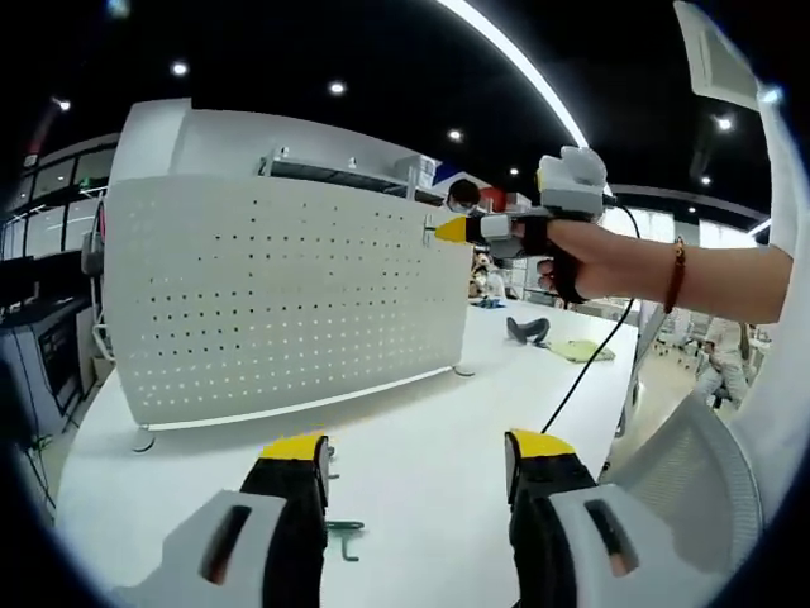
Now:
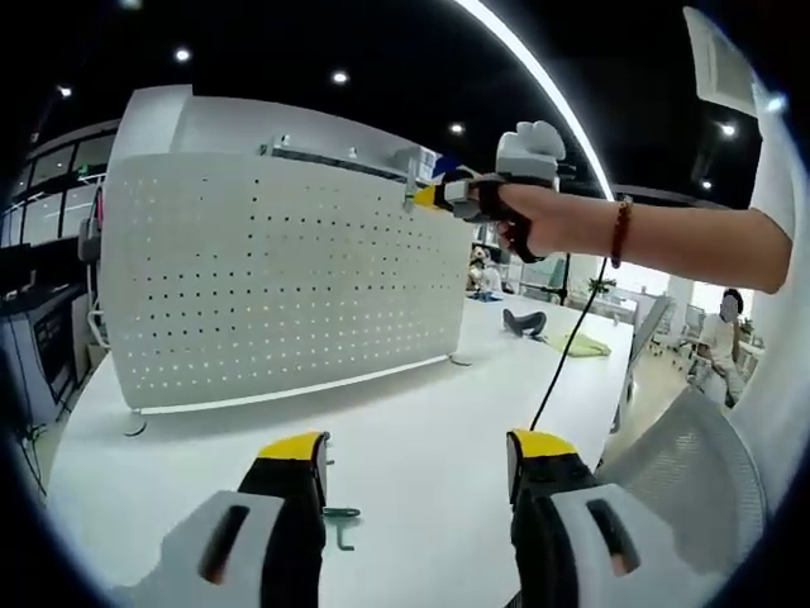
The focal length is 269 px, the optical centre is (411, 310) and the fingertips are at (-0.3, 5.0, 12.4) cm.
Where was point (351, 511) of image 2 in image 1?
[355, 523]
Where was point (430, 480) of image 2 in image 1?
[433, 492]
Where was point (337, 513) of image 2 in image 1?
[341, 526]
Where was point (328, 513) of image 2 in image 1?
[332, 525]
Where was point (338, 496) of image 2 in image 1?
[342, 508]
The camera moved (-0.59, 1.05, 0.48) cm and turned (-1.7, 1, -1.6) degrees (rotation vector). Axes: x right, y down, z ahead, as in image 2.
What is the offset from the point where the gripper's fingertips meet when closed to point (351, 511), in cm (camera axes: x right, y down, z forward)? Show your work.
In image 1: (355, 523)
Lens distortion: too large to triangulate
Estimated depth ≈ 19.8 cm
Right of the camera ≈ -5.8 cm
Down from the camera ≈ 19.1 cm
Offset = (right, down, depth) - fingertips = (-5.8, 19.1, 19.8) - (-0.3, 5.0, 12.4) = (-5.5, 14.1, 7.4) cm
Would the fingertips close on that exact spot? no
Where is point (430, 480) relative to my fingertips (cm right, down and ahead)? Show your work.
In image 1: (433, 492)
Lens distortion: too large to triangulate
Estimated depth ≈ 26.8 cm
Right of the camera ≈ 2.2 cm
Down from the camera ≈ 19.9 cm
Offset = (right, down, depth) - fingertips = (2.2, 19.9, 26.8) - (-0.3, 5.0, 12.4) = (2.5, 14.9, 14.4) cm
Would the fingertips close on that exact spot? no
